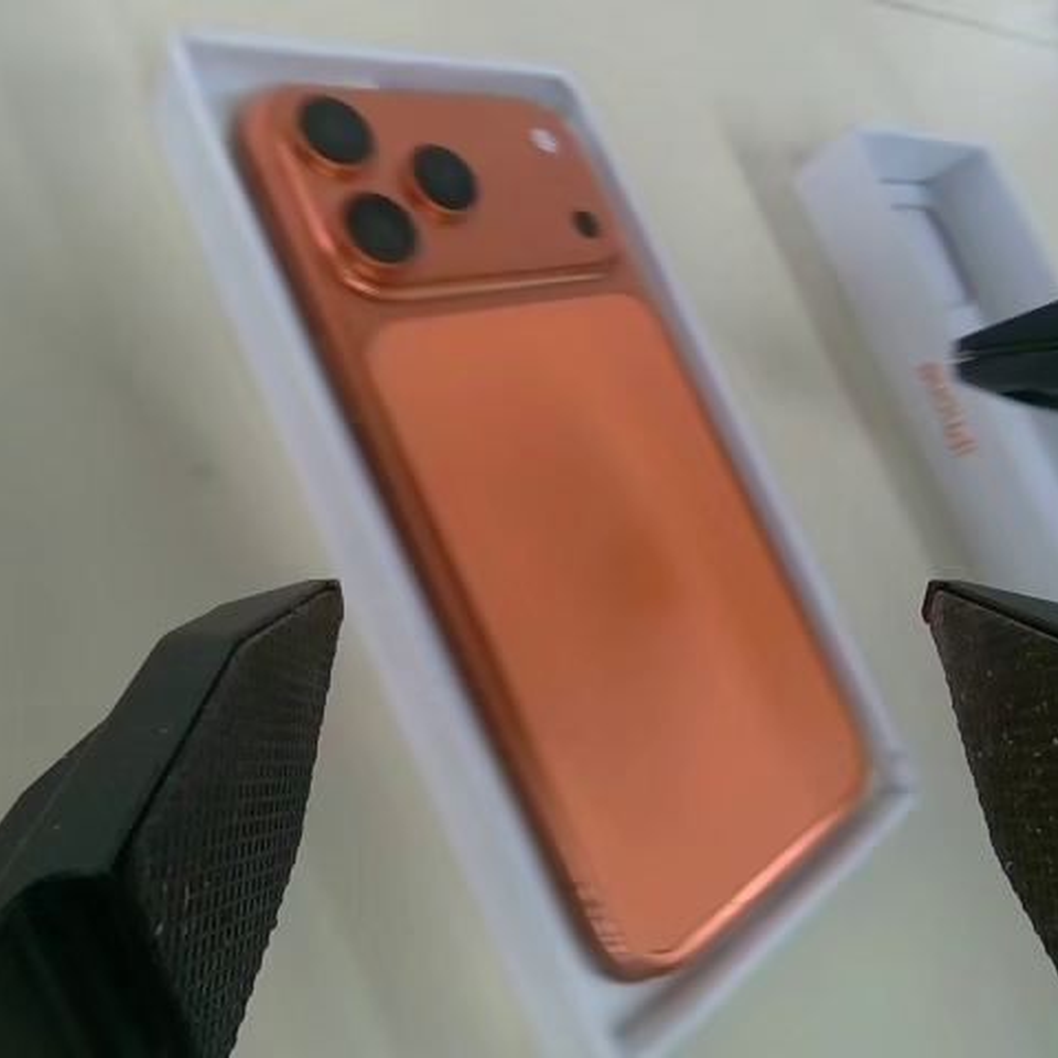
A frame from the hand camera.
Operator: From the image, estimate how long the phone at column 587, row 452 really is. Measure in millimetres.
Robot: 158 millimetres
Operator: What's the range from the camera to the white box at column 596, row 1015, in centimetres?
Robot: 12.3 centimetres
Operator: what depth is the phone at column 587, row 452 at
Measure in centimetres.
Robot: 15.8 centimetres
